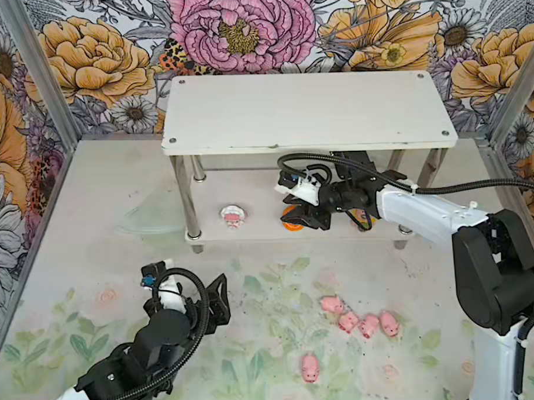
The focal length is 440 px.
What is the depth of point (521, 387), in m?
0.606
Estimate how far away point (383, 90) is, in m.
1.097
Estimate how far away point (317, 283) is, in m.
0.954
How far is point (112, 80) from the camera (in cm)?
112.3
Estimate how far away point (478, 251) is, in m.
0.537
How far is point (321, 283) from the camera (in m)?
0.956
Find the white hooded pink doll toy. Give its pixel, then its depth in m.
(233, 216), 0.922 m
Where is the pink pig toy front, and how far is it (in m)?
(310, 366), 0.826 m
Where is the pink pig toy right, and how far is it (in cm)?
(386, 320), 88.3 cm
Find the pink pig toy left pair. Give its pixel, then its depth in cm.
(347, 321), 87.4 cm
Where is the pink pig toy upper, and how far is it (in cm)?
(333, 304), 90.0 cm
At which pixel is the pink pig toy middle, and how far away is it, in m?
(368, 325), 0.870 m
